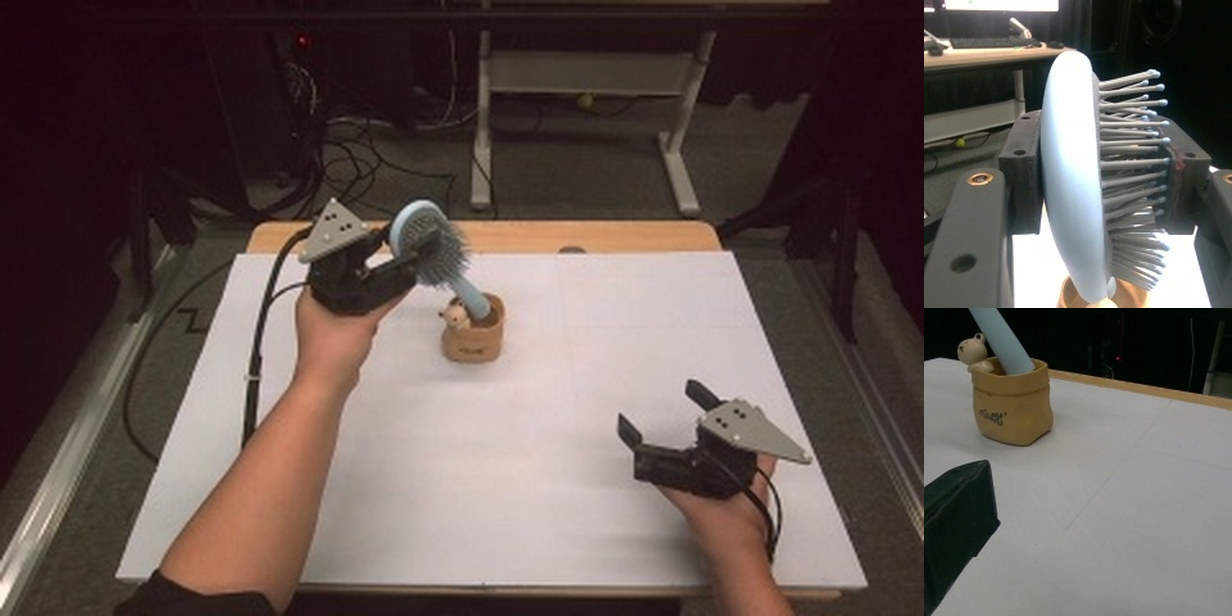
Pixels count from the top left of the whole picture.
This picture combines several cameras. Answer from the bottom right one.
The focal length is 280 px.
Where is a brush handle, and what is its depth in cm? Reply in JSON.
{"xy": [999, 336], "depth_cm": 26.7}
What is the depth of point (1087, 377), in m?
0.535
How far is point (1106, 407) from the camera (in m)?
0.387
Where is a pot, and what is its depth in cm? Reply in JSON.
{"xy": [1012, 404], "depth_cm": 27.1}
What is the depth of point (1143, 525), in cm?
20.6
